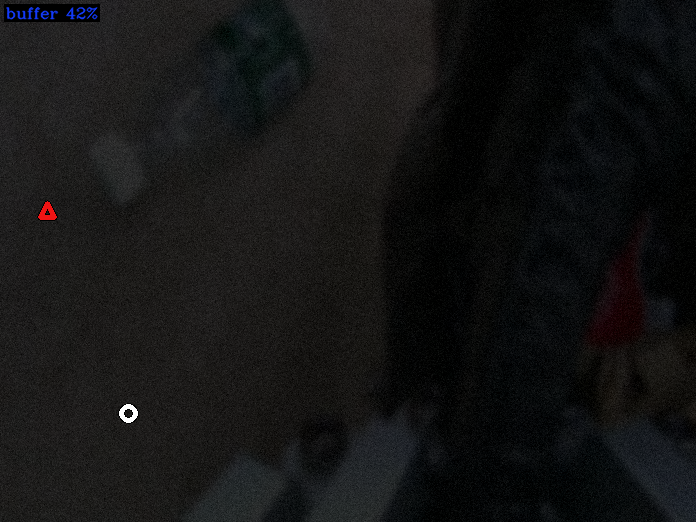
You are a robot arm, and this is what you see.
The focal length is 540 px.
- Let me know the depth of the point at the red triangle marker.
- About 366 mm
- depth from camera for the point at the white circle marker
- About 337 mm
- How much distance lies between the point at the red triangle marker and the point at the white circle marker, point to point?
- About 114 mm
